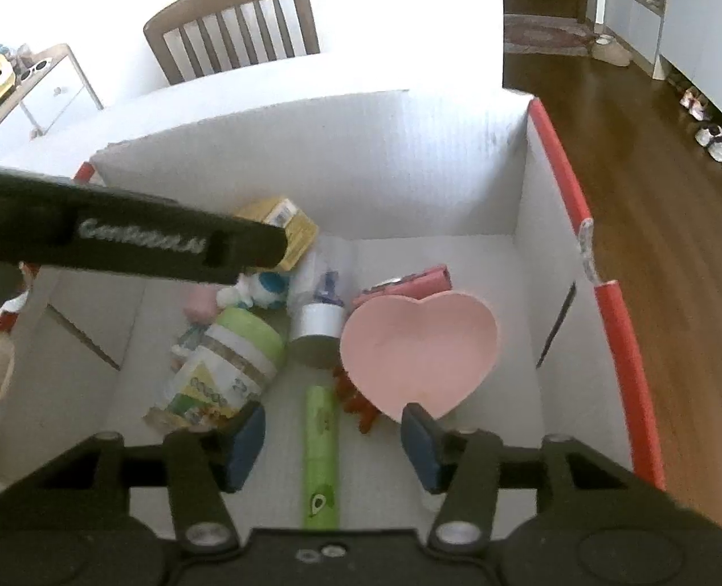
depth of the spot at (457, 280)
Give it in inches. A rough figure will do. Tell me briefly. Its depth is about 11 in.
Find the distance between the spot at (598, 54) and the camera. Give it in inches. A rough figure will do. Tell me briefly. About 75 in.
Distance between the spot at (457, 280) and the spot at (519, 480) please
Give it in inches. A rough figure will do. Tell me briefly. Somewhere around 8 in.
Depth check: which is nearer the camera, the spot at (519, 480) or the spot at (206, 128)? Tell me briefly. The spot at (519, 480), by the look of it.
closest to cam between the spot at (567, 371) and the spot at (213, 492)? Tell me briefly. The spot at (213, 492), I think.
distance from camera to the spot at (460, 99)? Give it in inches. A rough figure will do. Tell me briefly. Its depth is about 8 in.
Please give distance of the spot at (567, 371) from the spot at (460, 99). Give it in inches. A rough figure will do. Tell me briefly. Roughly 6 in.
